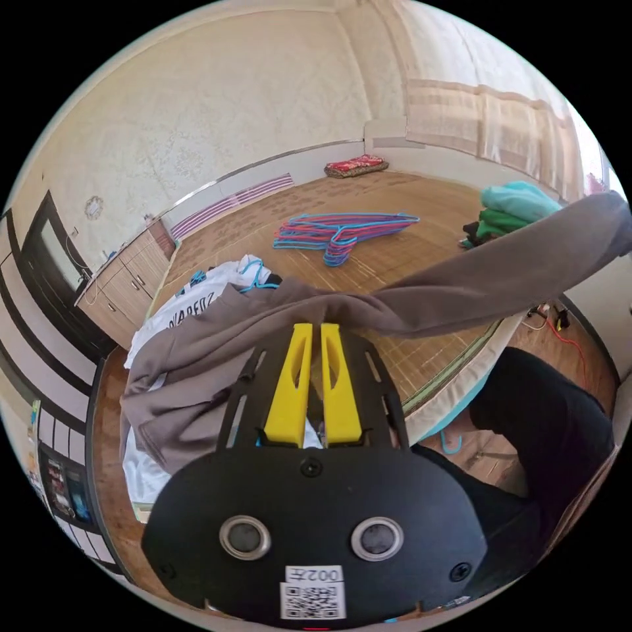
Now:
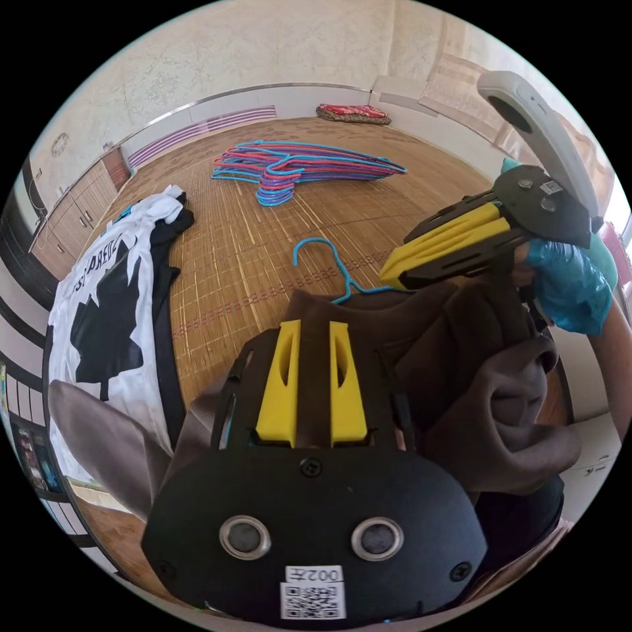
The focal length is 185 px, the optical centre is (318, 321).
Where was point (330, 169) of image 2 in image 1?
[368, 232]
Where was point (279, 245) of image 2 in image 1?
[354, 292]
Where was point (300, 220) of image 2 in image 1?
[360, 273]
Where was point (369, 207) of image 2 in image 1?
[402, 254]
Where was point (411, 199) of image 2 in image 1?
[427, 239]
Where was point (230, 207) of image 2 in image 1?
[305, 269]
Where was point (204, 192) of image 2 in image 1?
[275, 260]
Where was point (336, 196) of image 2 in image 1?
[377, 251]
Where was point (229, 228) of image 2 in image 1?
[312, 284]
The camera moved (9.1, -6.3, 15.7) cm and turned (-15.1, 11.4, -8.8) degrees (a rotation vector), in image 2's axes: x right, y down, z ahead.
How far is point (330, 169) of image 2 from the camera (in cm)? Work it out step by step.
Match in image 1: (368, 232)
Lens distortion: too large to triangulate
Depth by eye ≈ 36.4 cm
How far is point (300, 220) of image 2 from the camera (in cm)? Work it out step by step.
Match in image 1: (360, 273)
Lens distortion: too large to triangulate
Depth by eye ≈ 33.6 cm
